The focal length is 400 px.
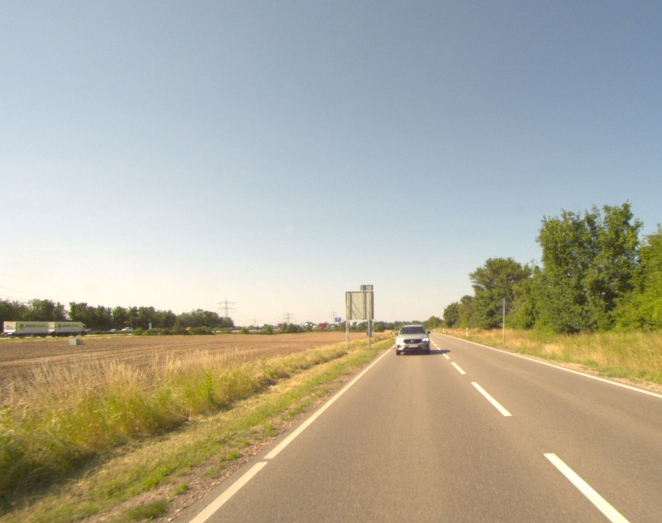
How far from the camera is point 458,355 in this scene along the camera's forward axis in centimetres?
1976

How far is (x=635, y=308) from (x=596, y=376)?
27.5 ft

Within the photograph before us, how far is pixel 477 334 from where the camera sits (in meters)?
40.7

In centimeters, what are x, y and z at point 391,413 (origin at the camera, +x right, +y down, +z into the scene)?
(118, 291, 739)

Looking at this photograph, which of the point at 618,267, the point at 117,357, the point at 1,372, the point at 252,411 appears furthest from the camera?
the point at 117,357

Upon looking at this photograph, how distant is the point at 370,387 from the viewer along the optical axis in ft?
35.6

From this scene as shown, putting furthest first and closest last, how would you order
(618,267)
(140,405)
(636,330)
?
(618,267) → (636,330) → (140,405)

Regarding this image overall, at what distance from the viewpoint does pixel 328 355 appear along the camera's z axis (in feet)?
68.9

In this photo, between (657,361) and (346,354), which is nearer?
(657,361)

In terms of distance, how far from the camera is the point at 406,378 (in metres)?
12.3

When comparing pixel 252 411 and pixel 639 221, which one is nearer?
pixel 252 411

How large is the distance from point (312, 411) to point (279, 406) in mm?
1404

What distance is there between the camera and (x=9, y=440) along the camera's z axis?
5.15 meters

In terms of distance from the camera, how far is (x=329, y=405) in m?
8.75

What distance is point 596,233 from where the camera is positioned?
20.3 meters

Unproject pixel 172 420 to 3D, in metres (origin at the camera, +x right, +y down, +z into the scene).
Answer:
(-2.84, 2.98, 7.87)

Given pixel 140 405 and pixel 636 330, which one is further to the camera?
pixel 636 330

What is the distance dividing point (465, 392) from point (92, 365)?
22.9m

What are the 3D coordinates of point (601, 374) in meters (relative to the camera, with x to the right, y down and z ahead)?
(8.20, 3.32, 10.53)

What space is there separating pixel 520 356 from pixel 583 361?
16.0 ft

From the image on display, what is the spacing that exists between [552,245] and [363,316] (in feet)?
44.8

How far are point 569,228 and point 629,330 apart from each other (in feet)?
21.4

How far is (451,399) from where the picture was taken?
831 centimetres
